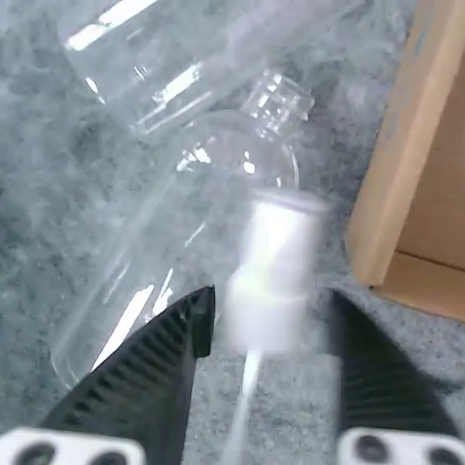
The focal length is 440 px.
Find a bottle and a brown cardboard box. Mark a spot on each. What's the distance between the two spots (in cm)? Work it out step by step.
Bottle: pixel (179, 247), depth ≈ 16.1 cm
Brown cardboard box: pixel (454, 234), depth ≈ 15.0 cm
Difference across the image ≈ 9.6 cm
Depth difference = 16.1 − 15.0 = 1.1 cm
Straight-line distance = √(difference across the image² + depth difference²) = √(9.6² + 1.1²) = 9.7 cm
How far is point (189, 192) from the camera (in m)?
0.157
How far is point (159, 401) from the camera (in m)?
0.089
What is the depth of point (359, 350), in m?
0.106
